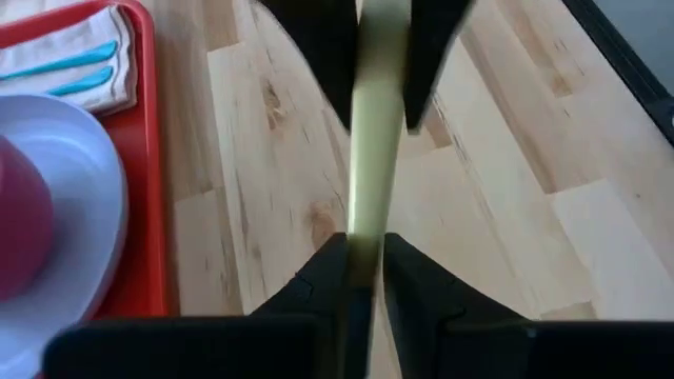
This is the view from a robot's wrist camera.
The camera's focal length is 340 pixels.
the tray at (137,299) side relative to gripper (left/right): Left
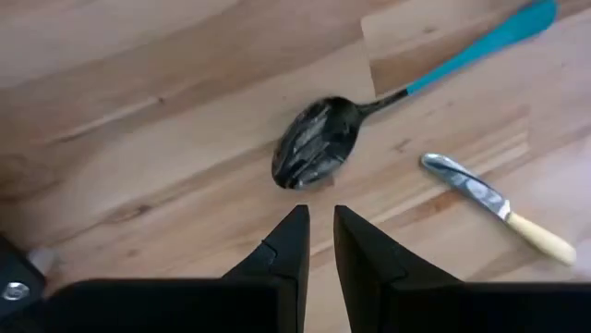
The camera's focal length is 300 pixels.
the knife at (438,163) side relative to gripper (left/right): Right
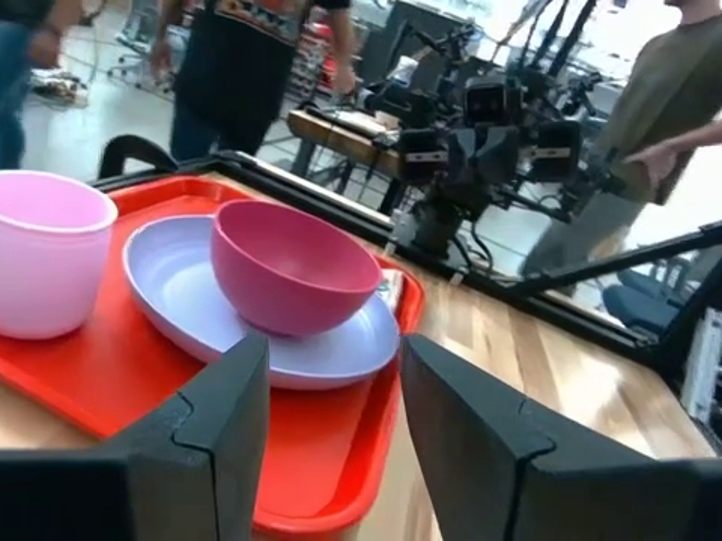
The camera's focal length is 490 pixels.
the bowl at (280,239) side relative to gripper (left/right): Left
